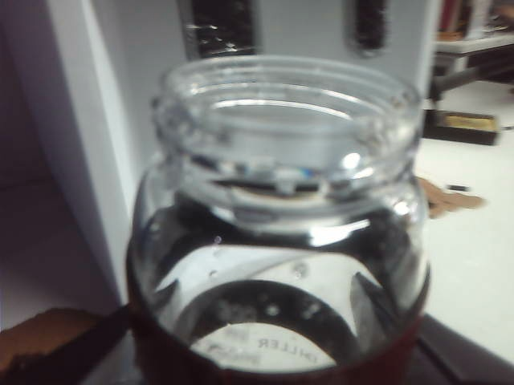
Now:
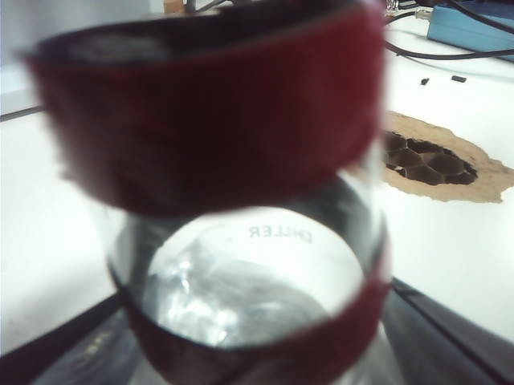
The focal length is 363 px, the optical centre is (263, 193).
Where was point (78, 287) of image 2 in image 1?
out of view
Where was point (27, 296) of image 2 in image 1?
out of view
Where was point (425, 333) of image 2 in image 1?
on the gripper
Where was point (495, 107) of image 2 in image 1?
out of view
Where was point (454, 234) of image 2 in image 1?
out of view
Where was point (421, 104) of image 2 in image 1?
out of view
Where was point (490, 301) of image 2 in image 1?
out of view
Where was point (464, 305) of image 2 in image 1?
out of view
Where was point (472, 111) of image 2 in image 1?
out of view
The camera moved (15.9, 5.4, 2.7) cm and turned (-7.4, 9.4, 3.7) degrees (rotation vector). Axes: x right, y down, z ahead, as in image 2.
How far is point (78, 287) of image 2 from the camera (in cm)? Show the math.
In image 1: out of view, so can't triangulate
Depth by eye ≈ 15.6 cm
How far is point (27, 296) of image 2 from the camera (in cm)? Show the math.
In image 1: out of view, so can't triangulate
Depth by eye ≈ 15.3 cm
